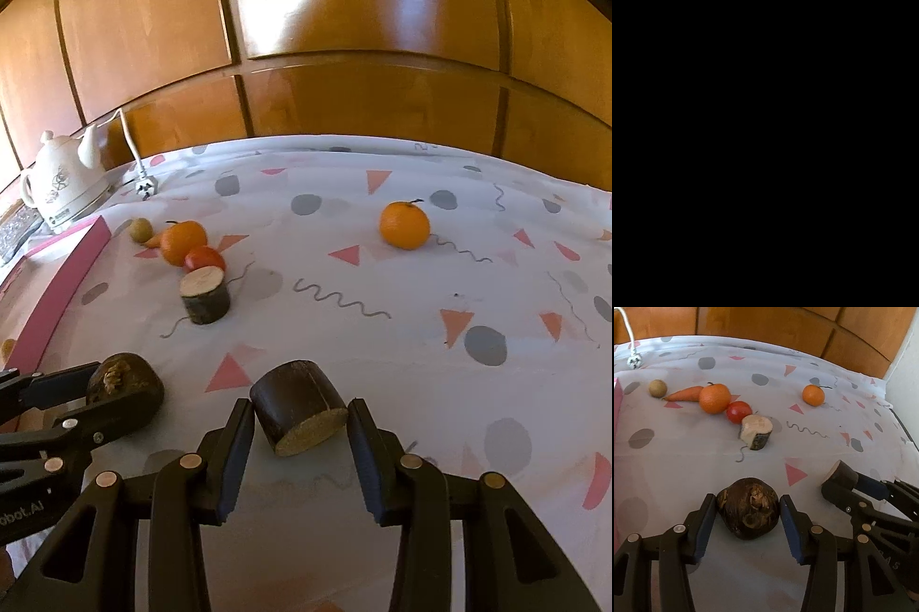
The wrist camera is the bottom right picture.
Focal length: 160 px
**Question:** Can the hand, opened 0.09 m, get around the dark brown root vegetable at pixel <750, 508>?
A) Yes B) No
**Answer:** A

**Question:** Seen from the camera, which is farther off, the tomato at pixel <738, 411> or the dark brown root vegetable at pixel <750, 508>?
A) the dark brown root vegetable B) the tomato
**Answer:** B

